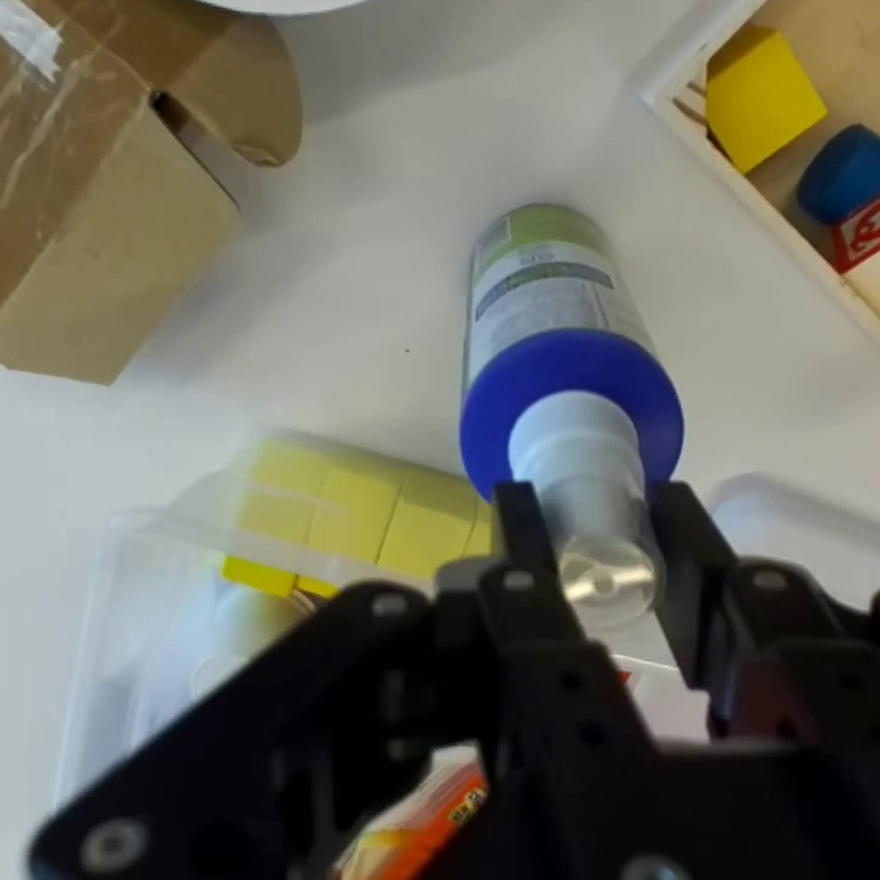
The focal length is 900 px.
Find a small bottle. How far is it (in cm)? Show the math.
Pixel: (573, 423)
Endpoints: (462, 410), (683, 424)
Span in the image = sqrt((683 - 462)**2 + (424 - 410)**2) = 221 px
Actual span ~ 4.9 cm
Distance = focal length * actual span / span in the image = 900 * 4.9 / 221 = 20.0 cm
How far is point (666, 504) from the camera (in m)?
0.16
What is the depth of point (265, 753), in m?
0.09
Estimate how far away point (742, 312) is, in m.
0.33
